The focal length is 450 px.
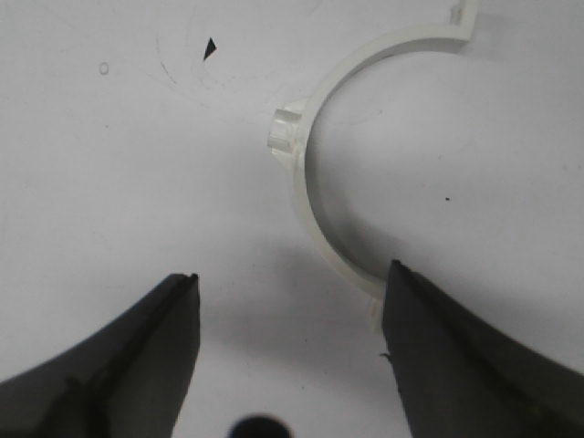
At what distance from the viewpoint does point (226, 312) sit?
214mm

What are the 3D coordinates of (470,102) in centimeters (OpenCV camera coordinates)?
(8.2, -4.4, 20.7)

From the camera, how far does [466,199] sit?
0.684 ft

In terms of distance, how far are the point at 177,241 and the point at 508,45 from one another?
178 millimetres

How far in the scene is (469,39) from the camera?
0.207 meters

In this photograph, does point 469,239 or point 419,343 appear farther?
point 469,239

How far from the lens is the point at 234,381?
0.215 meters

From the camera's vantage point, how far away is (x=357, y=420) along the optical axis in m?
0.213

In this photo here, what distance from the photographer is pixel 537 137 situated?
206 mm

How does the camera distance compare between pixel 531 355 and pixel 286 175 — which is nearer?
pixel 531 355

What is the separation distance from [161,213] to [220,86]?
66 mm

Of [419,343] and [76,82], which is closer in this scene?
[419,343]

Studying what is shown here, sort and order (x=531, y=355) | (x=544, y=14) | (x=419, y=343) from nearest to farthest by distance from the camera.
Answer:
(x=531, y=355) < (x=419, y=343) < (x=544, y=14)

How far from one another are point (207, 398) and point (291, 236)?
3.44 inches

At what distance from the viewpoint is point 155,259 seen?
0.705 ft

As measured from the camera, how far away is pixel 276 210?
8.34 inches

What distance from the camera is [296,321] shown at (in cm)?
21.3

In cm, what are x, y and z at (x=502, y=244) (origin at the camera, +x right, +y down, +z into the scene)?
(9.7, 2.1, 20.9)

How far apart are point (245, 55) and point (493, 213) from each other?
0.137m

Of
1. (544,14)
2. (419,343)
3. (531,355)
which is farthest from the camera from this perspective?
(544,14)

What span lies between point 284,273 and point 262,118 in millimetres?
74

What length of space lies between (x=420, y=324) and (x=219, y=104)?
14.6 centimetres

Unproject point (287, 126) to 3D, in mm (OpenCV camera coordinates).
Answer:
(-2, -34, 211)
